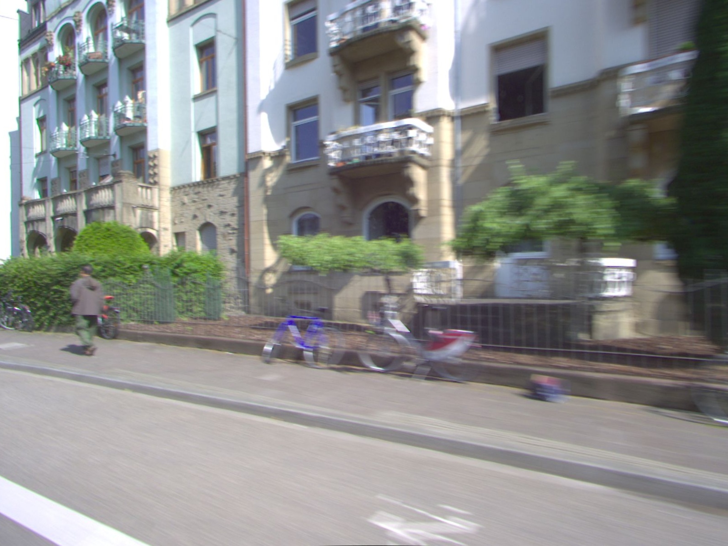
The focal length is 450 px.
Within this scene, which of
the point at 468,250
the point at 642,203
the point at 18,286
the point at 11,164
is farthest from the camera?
the point at 11,164

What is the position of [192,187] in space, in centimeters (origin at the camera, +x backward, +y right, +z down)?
(-1893, -718, -343)

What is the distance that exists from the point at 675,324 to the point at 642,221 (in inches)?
193

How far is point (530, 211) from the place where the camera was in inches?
248

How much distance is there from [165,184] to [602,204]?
1814cm

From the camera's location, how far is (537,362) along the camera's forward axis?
6.05 metres

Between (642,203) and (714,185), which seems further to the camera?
(642,203)

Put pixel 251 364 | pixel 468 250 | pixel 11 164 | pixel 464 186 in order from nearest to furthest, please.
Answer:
pixel 468 250
pixel 251 364
pixel 464 186
pixel 11 164

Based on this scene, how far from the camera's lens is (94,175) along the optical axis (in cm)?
2267

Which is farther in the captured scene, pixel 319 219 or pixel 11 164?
pixel 11 164

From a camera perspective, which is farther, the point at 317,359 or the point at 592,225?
the point at 317,359

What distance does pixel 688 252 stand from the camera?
5.47 m

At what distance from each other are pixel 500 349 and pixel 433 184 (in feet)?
21.6

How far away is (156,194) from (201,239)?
110 inches

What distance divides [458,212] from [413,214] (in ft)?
4.05

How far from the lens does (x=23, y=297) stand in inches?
523

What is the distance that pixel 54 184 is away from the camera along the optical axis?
24748 millimetres

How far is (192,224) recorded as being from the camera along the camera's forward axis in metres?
18.9

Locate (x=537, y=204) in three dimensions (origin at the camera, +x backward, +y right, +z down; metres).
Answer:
(-6.41, 2.50, -0.95)

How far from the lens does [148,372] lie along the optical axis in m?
7.15

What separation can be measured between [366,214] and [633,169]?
728cm

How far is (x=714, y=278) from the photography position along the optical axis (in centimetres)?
510

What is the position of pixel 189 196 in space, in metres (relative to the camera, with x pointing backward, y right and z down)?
(-19.05, -7.36, -3.08)
